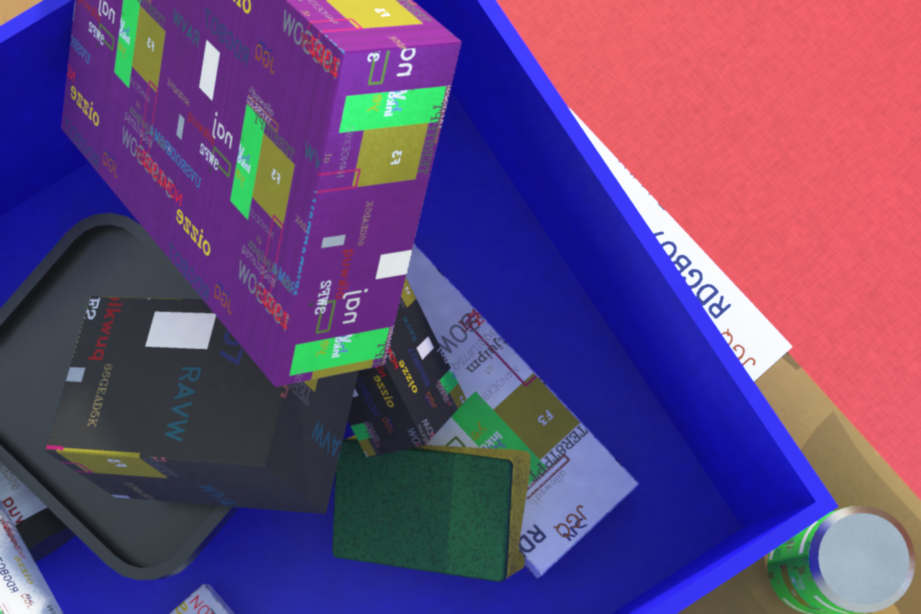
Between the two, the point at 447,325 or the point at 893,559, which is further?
the point at 447,325

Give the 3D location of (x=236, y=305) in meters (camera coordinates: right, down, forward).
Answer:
(-0.096, 0.000, 0.772)

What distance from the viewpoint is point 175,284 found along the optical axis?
0.973 m

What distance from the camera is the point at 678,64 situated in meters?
1.907

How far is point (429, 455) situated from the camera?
0.953m

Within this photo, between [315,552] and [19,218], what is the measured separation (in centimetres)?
26.3

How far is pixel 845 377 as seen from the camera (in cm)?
184.9

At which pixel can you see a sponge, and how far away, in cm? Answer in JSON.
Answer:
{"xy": [432, 509], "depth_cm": 95.5}

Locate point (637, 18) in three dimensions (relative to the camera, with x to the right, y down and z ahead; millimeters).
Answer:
(187, -306, 1916)

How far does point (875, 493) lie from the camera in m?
1.035

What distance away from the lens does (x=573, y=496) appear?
96.6 centimetres

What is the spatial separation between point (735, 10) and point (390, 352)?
1113mm

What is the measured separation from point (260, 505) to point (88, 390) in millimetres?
100

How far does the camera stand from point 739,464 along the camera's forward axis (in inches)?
36.59

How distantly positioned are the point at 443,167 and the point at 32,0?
0.881 feet

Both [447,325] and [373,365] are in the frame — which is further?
[447,325]

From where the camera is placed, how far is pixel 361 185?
2.347 ft

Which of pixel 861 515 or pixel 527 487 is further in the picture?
pixel 527 487
